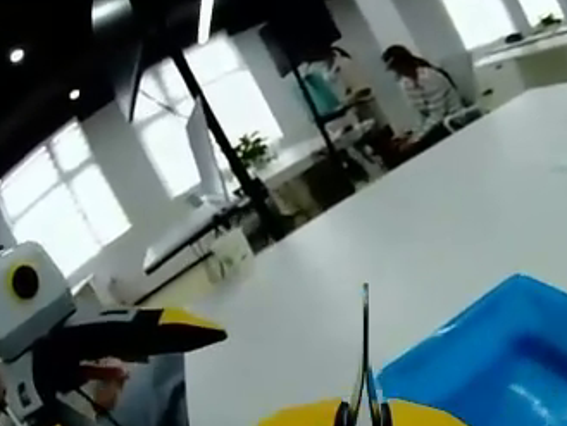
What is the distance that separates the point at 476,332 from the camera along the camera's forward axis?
0.205 m

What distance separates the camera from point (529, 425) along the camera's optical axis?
148 millimetres

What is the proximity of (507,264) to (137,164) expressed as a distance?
4.396 metres

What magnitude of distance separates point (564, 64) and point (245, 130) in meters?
3.662

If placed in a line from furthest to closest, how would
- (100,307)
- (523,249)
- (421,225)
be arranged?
(421,225) → (523,249) → (100,307)

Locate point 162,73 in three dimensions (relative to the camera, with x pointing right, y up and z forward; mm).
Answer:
(-1568, 1707, 4139)

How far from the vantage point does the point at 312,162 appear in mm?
2207

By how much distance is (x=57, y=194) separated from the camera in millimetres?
3915

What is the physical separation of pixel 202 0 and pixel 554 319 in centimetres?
368.6

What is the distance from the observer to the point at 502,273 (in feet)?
0.961

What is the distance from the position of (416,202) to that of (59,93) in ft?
14.104

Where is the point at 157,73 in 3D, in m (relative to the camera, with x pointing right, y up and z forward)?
(-1.634, 1.708, 4.127)

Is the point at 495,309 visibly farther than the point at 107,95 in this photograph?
No

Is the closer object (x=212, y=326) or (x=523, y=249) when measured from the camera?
(x=212, y=326)

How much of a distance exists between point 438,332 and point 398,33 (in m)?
4.233

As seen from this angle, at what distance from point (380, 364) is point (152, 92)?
4.522m

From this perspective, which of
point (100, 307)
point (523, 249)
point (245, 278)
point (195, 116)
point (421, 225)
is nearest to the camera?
point (100, 307)

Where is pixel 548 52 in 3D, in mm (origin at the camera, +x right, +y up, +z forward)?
(2330, 1531, 2426)

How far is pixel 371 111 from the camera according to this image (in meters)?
2.326

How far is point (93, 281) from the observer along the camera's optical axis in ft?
12.008

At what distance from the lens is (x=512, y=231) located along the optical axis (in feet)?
1.115

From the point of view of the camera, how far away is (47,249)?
12.838ft

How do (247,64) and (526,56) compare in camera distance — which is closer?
(526,56)
